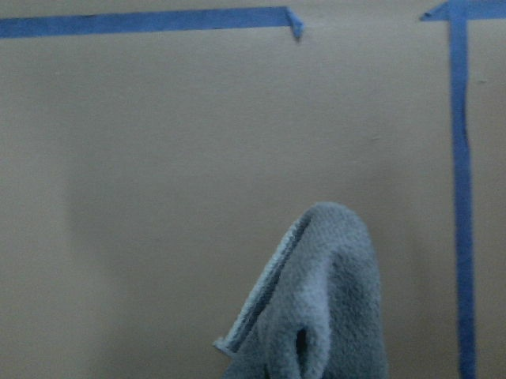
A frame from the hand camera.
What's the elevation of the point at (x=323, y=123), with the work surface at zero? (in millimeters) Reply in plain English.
It's 0 millimeters up.

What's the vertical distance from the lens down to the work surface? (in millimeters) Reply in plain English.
The camera is at 190 millimeters.

